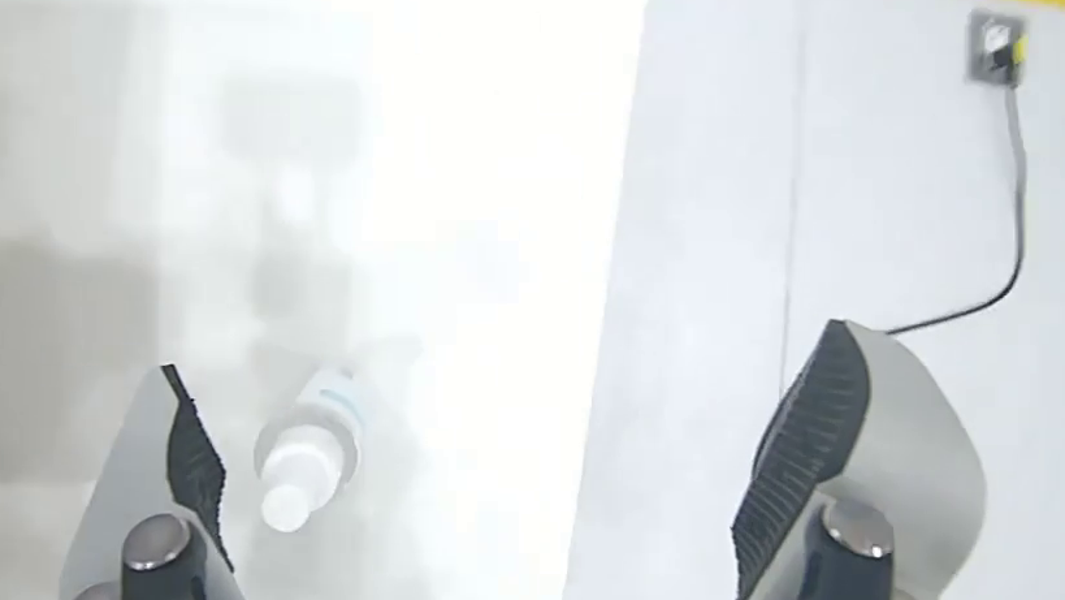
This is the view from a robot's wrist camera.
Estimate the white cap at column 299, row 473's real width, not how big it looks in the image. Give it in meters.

approx. 0.025m

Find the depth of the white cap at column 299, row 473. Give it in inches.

approx. 8.2in

